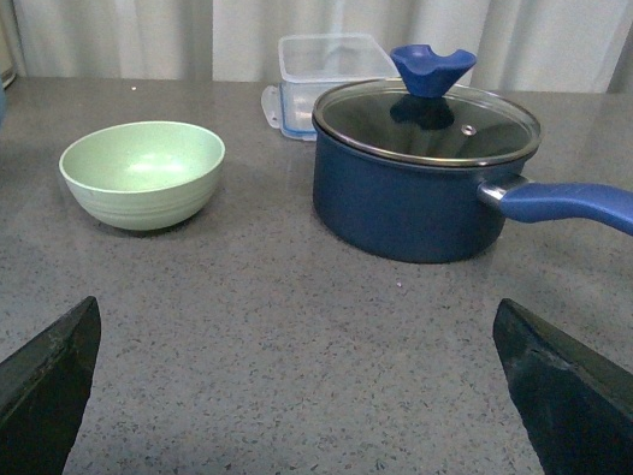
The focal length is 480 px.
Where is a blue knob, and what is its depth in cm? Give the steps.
Pixel: (429, 73)
Edge pixels: (398, 70), (467, 70)
Apparent span = 467 − 398 = 69 px
Real span ≈ 4.7 cm
Distance = focal length × real span / apparent span = 480 × 4.7 / 69 = 32.7 cm
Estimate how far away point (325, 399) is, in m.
0.258
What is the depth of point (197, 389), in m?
0.264
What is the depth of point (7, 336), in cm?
29.9
